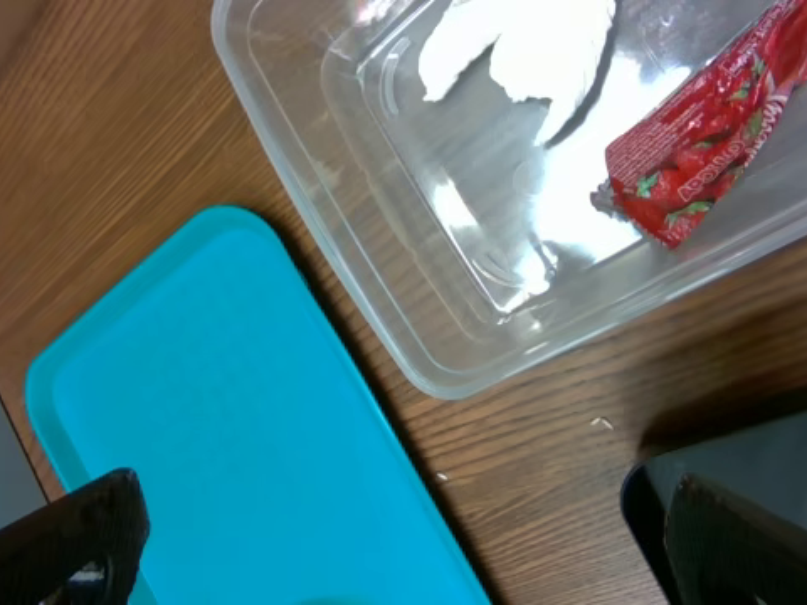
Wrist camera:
To get the tool pointing straight at the red wrapper, which way do I go and by how much? [m] Round it.
Answer: 0.11m right, 0.03m up.
So how far away from us is the red wrapper in this picture? [m] Round it.
Answer: ~0.22m.
